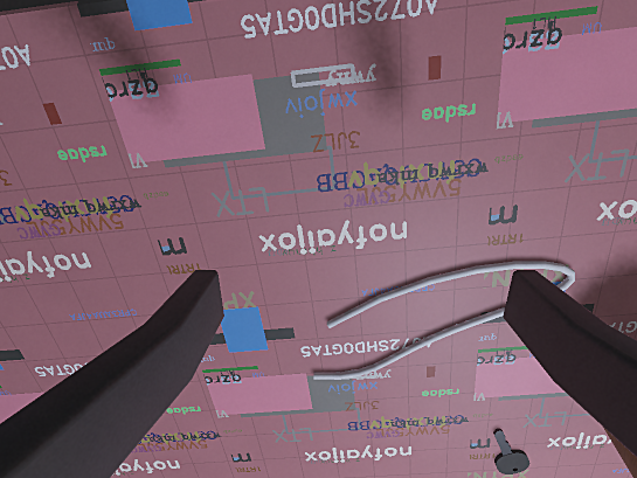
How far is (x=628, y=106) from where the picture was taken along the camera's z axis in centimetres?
15.4

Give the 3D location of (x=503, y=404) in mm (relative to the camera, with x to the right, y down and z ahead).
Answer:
(134, 119, 236)

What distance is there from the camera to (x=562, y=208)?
6.92 inches

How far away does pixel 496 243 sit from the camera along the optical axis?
0.610 feet

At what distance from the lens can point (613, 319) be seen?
7.99 inches

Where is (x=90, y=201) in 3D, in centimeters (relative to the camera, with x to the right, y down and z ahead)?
(-12.5, -2.1, 18.8)

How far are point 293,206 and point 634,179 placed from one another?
180 millimetres

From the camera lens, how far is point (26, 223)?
19.5 cm

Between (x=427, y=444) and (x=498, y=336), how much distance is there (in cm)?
11.1

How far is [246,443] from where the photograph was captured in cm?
26.4

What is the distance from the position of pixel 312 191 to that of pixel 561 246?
14.5cm

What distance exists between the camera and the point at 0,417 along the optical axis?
0.26 metres

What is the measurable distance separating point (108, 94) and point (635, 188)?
10.76 inches

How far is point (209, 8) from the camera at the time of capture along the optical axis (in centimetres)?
14.8
